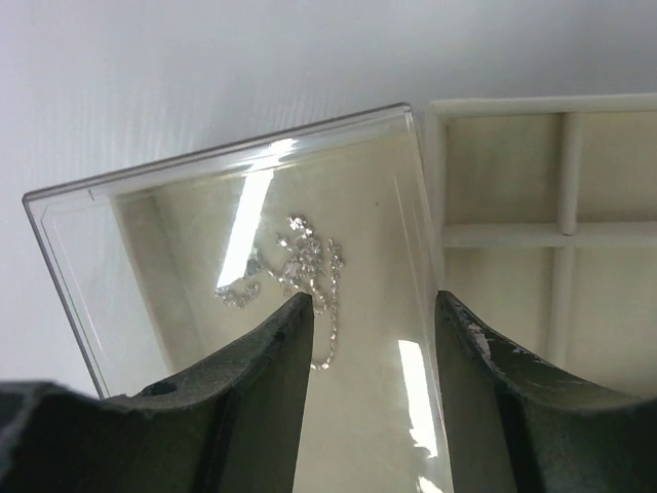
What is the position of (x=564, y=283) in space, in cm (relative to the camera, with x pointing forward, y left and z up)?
(15.2, -8.6, -1.4)

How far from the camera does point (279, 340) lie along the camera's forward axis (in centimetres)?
10.2

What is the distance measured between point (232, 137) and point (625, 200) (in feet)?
0.629

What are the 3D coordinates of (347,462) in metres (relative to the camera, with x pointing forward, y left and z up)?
(0.194, -0.009, -0.095)

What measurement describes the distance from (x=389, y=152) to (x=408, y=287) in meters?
0.051

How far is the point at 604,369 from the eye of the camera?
159mm

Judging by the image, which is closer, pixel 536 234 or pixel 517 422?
pixel 517 422

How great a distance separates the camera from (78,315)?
0.297m

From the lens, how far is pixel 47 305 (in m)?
0.300

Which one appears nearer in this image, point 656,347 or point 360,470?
point 656,347

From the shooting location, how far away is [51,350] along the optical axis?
1.011 ft

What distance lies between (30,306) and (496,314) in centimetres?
28.8

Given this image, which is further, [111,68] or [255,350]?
[111,68]

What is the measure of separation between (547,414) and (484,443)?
0.108 ft

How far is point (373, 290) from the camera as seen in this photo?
17.0cm

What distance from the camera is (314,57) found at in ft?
0.751

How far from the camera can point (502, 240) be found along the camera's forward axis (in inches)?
5.89
